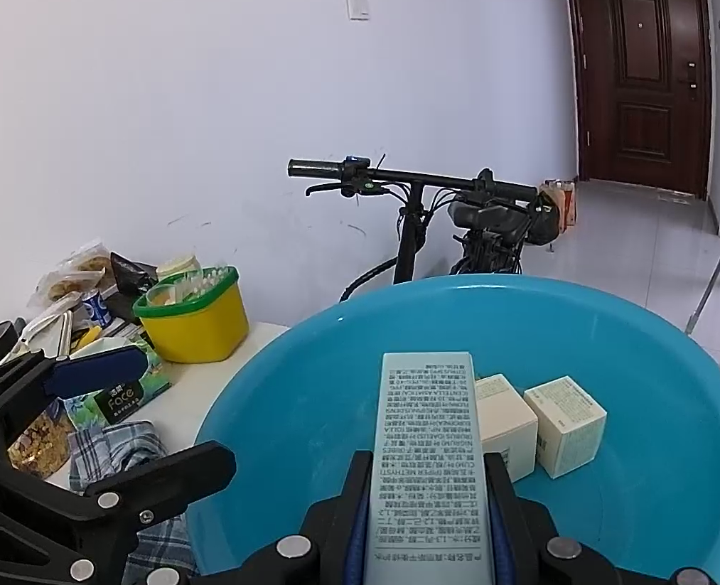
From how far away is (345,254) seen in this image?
4.201ft

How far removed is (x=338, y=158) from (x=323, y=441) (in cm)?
98.9

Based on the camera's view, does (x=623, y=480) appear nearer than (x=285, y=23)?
Yes

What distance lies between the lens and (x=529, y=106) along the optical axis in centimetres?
235.6

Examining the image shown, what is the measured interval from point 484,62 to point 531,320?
1.871m

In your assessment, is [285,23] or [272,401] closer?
[272,401]

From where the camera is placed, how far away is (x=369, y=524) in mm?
88

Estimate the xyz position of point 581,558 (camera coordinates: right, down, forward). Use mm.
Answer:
(39, 48, 61)

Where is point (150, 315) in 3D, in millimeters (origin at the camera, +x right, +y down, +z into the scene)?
(-260, 21, 497)

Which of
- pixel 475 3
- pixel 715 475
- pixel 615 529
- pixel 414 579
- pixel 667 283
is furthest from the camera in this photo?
pixel 667 283

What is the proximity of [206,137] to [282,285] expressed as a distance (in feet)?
1.391

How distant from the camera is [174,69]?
0.751 m

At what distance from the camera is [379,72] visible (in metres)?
1.252

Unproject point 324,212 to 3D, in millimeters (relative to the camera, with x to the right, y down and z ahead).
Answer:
(-100, -221, 1189)

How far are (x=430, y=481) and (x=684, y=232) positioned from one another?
3256 mm

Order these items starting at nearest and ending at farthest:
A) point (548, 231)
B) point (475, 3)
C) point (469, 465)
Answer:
point (469, 465) < point (475, 3) < point (548, 231)

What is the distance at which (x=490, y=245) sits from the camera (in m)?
1.306

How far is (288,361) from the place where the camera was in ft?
1.100

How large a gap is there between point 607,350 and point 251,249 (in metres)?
0.855

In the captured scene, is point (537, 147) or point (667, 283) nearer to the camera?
point (667, 283)

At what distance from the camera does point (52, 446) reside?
15.29 inches

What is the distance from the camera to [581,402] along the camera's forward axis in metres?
0.275

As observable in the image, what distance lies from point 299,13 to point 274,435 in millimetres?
1060
